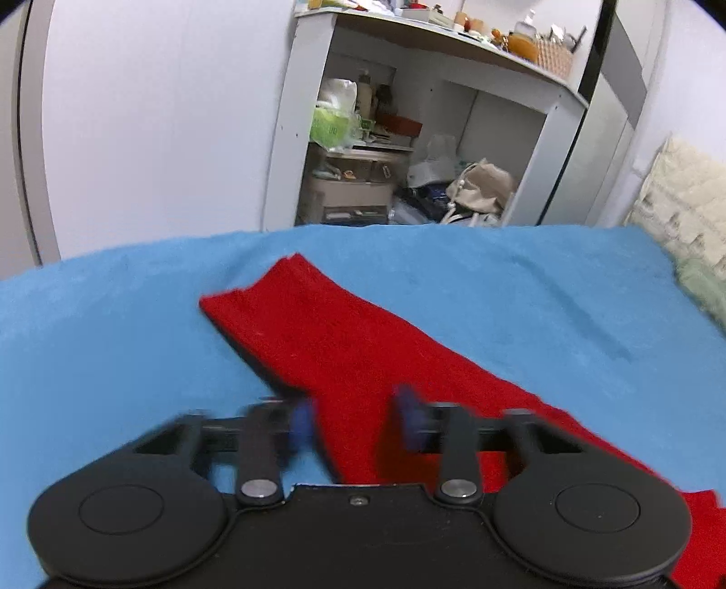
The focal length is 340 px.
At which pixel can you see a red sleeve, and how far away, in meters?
(318,335), 0.174 meters

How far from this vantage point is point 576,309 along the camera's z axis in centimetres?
30.8

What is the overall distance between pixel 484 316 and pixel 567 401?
0.302 ft

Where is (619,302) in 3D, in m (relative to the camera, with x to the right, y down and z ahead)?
(0.380, -0.017, 0.377)

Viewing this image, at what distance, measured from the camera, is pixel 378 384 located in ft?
0.51

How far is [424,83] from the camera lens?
83.1 cm

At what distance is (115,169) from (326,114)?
0.58 metres

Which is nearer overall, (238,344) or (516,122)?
(238,344)

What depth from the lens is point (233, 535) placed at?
4.7 cm

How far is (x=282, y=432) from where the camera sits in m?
0.09

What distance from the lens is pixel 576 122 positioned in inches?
26.12

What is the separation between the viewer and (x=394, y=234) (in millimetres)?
295

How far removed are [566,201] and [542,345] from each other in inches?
49.49

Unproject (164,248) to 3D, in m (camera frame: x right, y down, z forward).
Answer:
(-0.149, -0.051, 0.224)

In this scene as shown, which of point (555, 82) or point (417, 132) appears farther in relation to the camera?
point (417, 132)

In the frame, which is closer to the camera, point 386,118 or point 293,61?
point 293,61

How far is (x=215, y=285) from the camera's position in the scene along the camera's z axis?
0.20 m

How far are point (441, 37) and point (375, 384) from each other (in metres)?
0.75
